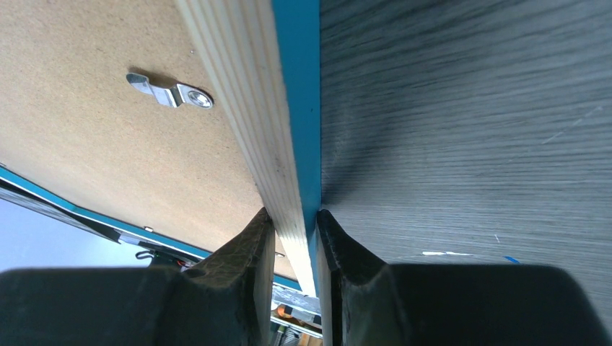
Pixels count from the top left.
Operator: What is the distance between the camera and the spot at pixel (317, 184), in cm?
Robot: about 11.0 cm
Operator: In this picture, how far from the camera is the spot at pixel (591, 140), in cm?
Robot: about 6.5 cm
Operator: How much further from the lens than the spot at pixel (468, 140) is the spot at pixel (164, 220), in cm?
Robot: about 22.1 cm
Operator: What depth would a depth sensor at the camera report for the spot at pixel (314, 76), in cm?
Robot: about 6.8 cm
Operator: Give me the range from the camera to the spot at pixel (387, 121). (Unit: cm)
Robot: about 8.1 cm
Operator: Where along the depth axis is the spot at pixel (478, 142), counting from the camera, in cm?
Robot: about 7.7 cm
